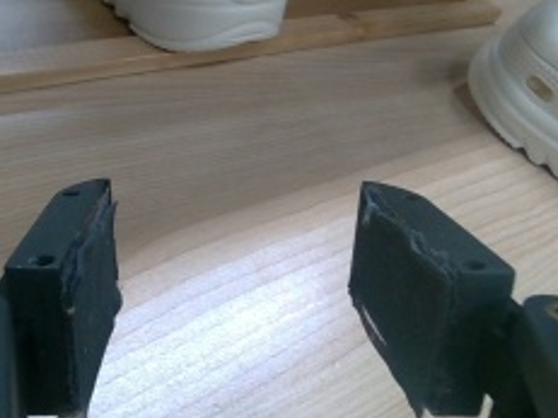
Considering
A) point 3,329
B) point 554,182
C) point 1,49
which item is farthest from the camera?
point 554,182

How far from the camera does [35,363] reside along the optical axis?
0.246 feet

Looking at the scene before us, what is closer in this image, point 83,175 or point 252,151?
point 83,175

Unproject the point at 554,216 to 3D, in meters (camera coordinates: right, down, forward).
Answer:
(0.146, 0.004, 0.305)

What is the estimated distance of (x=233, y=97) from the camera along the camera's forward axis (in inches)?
11.14

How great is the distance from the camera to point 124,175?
0.222m

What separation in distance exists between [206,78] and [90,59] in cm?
6.3

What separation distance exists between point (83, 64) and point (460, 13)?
304 mm

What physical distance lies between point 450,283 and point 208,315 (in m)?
0.124

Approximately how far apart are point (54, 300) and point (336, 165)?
0.700 feet

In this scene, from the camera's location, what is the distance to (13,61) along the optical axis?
0.764 feet

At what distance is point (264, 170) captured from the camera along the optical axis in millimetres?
254

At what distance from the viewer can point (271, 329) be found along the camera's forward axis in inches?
7.74

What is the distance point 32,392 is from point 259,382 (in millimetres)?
113

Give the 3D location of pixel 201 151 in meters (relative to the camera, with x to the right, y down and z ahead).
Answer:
(-0.037, -0.027, 0.248)

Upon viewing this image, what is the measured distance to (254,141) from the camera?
266 millimetres

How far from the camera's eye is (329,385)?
0.190 meters

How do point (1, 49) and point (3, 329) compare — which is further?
point (1, 49)

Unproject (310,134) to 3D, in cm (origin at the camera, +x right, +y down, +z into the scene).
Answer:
(1.5, -3.9, 28.4)

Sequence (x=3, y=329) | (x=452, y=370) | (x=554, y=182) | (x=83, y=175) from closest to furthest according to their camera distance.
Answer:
1. (x=3, y=329)
2. (x=452, y=370)
3. (x=83, y=175)
4. (x=554, y=182)

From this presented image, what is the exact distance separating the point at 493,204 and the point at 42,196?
0.747ft

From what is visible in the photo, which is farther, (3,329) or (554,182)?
(554,182)

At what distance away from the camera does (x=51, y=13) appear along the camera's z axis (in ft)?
0.905
